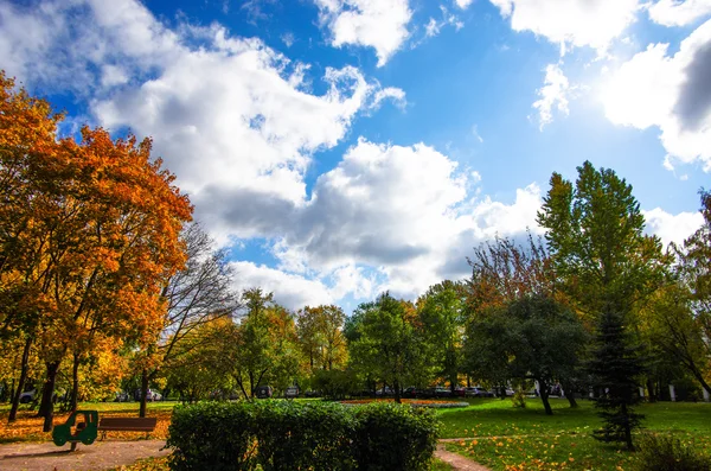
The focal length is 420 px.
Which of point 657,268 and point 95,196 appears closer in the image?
point 95,196

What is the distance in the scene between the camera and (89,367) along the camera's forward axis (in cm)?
2350

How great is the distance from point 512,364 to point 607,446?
1157 cm

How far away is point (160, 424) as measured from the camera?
20.5 metres

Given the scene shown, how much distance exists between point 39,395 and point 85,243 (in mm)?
27572

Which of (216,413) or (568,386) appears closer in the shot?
(216,413)

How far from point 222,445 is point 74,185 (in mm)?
12019

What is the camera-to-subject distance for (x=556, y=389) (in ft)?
193

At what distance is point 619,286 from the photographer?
30.0 m

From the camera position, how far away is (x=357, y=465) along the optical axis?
6.93m

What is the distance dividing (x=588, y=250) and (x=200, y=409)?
3187 cm

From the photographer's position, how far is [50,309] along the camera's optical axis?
13969 millimetres

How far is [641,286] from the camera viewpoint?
98.7 feet

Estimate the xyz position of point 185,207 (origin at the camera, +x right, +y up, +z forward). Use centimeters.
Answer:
(-702, 117, 1747)

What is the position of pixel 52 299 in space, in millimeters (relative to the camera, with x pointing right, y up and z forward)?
(-10383, -2194, 14516)

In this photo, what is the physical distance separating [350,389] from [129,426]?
2942cm

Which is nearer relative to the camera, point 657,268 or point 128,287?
point 128,287

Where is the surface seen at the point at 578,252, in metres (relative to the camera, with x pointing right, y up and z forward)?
(16.88, -1.25, 31.98)

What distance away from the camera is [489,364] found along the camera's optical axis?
22.6 metres

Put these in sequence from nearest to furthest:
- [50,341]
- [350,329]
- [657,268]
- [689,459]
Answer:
[689,459] → [50,341] → [657,268] → [350,329]

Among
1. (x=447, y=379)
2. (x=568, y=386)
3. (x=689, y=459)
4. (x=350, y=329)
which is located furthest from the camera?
(x=350, y=329)

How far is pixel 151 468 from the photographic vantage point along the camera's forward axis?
9430 mm

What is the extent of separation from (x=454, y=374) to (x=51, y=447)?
33089mm
